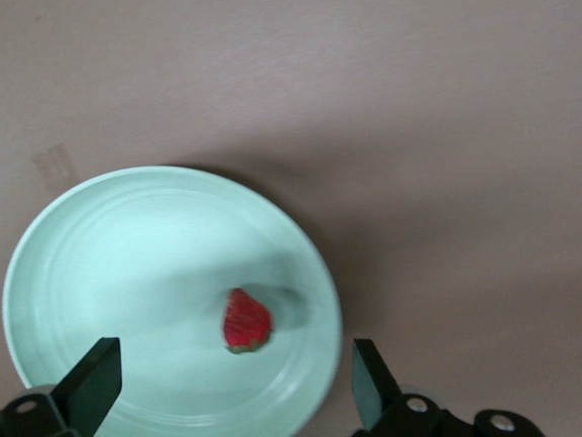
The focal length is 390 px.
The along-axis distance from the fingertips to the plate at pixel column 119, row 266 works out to 7.8cm.
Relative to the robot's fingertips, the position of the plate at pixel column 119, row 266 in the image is higher.
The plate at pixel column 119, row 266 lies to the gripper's left.
